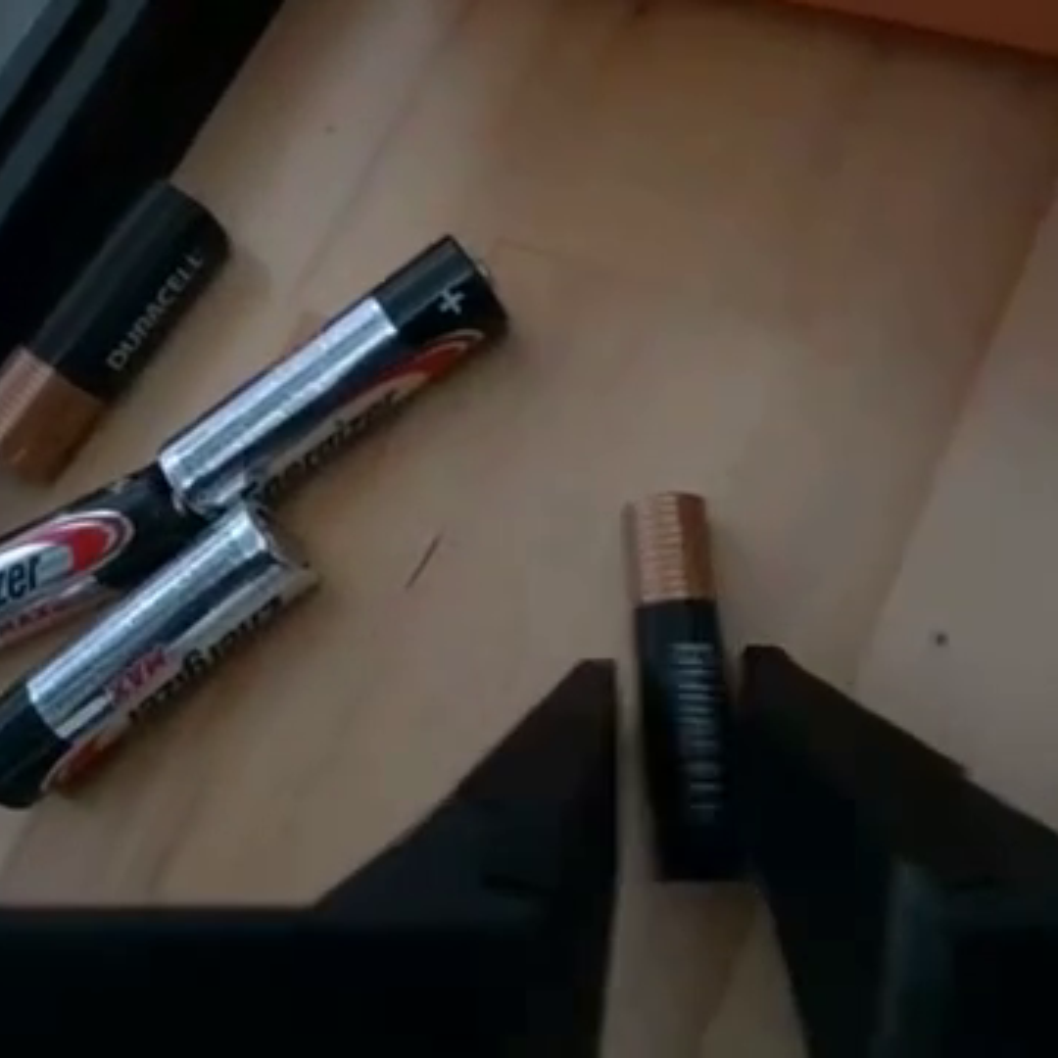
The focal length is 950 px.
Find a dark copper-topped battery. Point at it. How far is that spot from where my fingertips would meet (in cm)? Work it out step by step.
Where the fingertips would meet: pixel (667, 703), depth ≈ 11.0 cm
Dark copper-topped battery: pixel (674, 683), depth ≈ 10.1 cm
Forward = object depth − fingertip depth = 10.1 − 11.0 = -0.9 cm
Right of the fingertips ≈ 0.0 cm
Down from the fingertips ≈ -0.4 cm
Distance = √(forward² + right² + down²) = √((-0.9)² + 0.0² + (-0.4)²) = 1.0 cm
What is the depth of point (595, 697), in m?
0.092
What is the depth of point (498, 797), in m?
0.071
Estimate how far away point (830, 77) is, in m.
0.123
